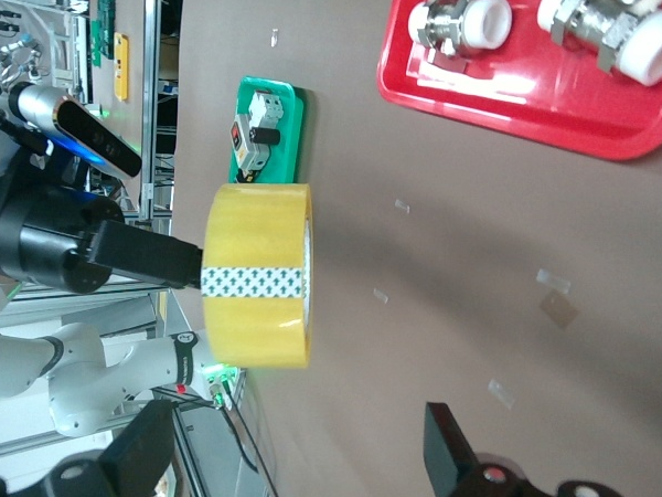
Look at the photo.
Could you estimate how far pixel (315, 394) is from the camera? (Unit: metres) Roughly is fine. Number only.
0.75
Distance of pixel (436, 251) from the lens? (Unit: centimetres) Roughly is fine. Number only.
50
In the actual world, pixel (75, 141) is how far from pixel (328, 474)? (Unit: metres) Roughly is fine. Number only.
0.65
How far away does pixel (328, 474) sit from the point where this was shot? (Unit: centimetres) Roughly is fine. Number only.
72
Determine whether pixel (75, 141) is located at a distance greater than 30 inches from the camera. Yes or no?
no
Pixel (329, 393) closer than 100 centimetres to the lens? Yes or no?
yes
